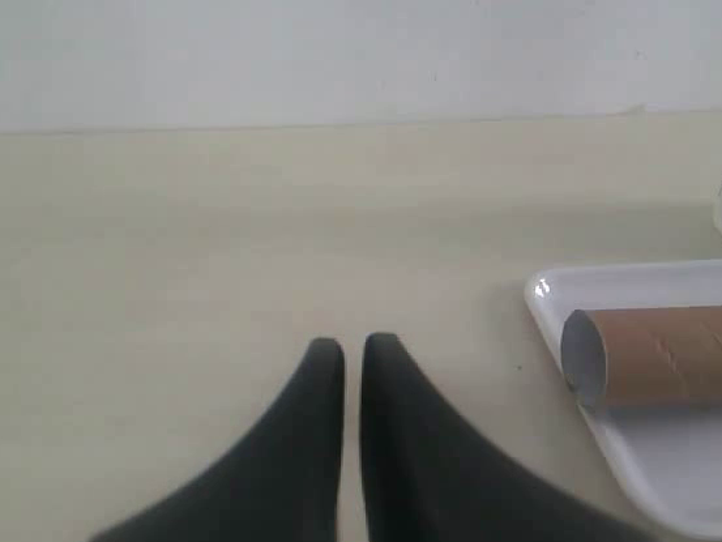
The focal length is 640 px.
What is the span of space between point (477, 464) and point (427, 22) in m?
0.58

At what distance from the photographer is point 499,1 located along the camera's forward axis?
59.1 centimetres

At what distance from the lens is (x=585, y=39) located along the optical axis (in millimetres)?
620

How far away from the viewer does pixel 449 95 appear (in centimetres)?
64.3

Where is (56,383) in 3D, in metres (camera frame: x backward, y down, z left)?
(-0.361, 0.062, 0.169)

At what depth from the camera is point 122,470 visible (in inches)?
12.38

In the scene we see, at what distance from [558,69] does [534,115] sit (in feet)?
0.17

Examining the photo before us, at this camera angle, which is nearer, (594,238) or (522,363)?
(522,363)

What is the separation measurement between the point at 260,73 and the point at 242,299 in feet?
0.94

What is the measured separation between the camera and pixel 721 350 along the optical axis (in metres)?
0.30

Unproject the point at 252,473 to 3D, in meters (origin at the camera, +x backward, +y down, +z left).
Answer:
(-0.072, 0.022, 0.012)

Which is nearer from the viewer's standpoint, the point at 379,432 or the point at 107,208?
the point at 379,432

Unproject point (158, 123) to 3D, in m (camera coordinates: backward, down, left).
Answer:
(-0.638, -0.148, 0.203)

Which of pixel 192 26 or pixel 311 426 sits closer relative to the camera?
pixel 311 426

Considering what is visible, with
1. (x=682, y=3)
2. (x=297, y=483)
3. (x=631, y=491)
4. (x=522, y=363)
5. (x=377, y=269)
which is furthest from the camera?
(x=682, y=3)

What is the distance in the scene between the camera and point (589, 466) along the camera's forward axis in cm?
31.6

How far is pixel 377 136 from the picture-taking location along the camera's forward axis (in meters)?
0.63

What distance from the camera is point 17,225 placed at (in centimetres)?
49.6

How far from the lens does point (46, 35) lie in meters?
0.58

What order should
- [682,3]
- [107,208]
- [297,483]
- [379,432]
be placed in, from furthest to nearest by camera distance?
[682,3]
[107,208]
[379,432]
[297,483]

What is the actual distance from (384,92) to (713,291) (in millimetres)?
353

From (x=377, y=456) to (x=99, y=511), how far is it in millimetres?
249
